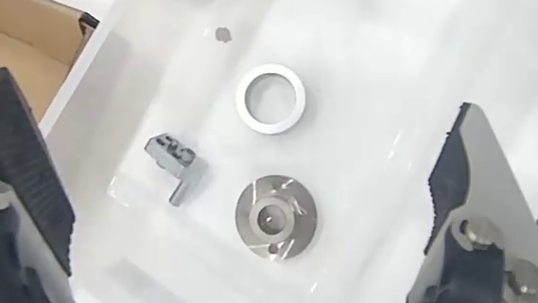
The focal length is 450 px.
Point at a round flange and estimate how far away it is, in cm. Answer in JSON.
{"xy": [275, 209], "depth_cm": 30.3}
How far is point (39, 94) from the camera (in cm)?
37.4
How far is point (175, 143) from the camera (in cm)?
32.6
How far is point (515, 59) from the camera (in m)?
0.292
